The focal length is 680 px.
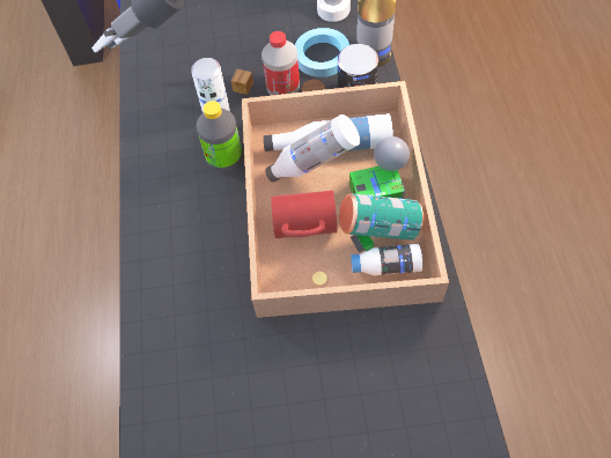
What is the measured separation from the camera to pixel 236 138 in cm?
120.9

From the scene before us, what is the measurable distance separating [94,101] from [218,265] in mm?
1638

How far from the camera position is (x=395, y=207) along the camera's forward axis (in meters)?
1.10

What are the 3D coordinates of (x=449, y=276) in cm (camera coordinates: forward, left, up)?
(114.3, -23.4, -7.8)

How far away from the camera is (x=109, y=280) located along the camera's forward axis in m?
2.19

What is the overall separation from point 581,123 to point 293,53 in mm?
1499

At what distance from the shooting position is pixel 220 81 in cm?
123.0

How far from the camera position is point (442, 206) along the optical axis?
2.27 m

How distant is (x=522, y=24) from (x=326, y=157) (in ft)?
5.89

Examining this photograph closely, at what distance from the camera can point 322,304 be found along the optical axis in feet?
3.59

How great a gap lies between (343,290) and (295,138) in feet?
1.05

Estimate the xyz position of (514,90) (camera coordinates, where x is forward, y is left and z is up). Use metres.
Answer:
(2.484, -0.745, 0.496)

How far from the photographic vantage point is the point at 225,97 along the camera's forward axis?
127.5cm

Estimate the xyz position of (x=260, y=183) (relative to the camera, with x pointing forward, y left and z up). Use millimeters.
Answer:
(1242, 81, 83)

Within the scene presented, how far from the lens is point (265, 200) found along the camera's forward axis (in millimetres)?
1224

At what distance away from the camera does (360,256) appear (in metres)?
1.12

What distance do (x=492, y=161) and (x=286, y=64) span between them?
128.1 centimetres
